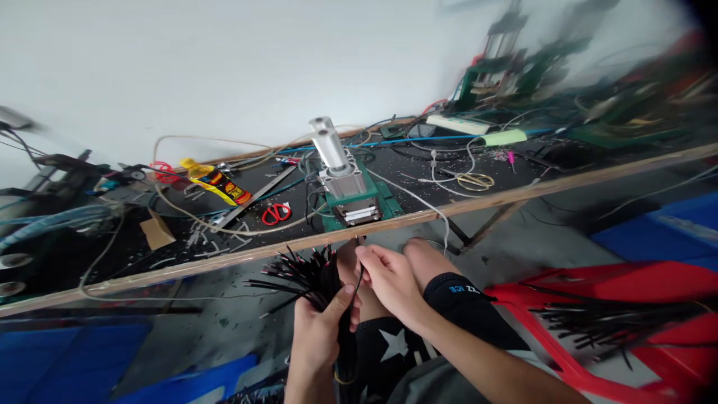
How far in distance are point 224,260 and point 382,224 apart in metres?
0.348

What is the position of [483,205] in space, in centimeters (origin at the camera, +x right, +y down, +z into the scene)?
(28.2, 1.3, 38.9)

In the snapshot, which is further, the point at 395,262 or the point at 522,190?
the point at 522,190

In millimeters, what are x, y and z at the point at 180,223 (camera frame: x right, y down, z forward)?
(-518, 89, 518)

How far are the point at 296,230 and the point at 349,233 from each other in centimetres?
14.0

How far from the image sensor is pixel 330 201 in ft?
0.912

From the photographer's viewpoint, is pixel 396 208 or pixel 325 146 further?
pixel 396 208

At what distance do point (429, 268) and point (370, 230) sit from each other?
9.42 inches

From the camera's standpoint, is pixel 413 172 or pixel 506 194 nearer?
pixel 506 194

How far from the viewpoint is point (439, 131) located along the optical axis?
68.8cm

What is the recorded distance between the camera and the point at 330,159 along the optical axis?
0.712 feet

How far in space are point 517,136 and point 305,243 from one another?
71.9cm

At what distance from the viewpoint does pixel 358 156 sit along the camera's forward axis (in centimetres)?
34.9

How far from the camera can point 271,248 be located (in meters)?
0.384

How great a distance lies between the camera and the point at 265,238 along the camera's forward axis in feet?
1.401

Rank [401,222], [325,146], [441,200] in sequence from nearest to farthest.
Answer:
[325,146] < [401,222] < [441,200]

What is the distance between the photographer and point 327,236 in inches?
14.84

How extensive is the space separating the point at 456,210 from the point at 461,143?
0.366 meters

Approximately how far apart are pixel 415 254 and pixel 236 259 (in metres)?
0.447

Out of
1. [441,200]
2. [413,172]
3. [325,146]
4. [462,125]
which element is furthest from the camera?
[462,125]

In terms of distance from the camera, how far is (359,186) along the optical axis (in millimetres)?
255

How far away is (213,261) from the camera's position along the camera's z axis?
0.373 m

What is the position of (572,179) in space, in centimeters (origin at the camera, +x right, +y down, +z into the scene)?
(48.4, -6.4, 39.2)
